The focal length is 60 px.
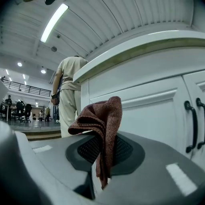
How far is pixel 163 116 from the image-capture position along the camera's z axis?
9.6cm

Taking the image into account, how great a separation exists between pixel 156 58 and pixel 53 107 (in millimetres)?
6321

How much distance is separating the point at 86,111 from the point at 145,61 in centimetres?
19.5

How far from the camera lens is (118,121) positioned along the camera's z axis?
3.16 inches

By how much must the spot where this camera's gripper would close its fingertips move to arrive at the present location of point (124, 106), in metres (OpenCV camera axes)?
(0.054, -0.038, 0.043)

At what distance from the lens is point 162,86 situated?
0.099 m

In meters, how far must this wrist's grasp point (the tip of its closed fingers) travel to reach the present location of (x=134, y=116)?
0.080

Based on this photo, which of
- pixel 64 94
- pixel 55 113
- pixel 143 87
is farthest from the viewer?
pixel 55 113

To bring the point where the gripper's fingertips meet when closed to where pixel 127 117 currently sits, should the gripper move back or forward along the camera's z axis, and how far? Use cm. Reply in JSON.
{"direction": "forward", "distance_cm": 3.6}

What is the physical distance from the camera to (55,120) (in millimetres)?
3112

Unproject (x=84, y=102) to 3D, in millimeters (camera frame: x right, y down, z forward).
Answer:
(-72, 1, 236)

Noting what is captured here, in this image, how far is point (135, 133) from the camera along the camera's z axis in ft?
0.419

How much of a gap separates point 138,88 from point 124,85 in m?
0.038

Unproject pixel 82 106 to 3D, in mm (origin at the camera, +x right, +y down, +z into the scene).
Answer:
(-82, 15, 241)

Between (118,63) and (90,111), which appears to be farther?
(118,63)

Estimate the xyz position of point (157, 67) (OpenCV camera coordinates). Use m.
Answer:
(0.140, -0.091, 0.105)

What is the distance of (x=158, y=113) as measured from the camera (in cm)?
10.4

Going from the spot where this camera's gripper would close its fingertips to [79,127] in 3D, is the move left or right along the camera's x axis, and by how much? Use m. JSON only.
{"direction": "left", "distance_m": 0.040}

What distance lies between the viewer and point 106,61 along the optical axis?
0.171m

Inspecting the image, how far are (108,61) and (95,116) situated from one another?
17.1 cm

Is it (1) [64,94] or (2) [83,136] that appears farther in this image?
(1) [64,94]

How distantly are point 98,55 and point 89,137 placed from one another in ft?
8.046

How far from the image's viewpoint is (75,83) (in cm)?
27.0

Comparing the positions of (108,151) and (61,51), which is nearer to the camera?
(108,151)

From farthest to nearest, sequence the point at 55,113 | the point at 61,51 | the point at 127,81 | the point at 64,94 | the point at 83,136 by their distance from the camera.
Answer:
the point at 55,113
the point at 61,51
the point at 64,94
the point at 127,81
the point at 83,136

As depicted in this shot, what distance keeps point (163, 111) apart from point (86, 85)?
0.271 m

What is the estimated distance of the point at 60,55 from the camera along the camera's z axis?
180.9cm
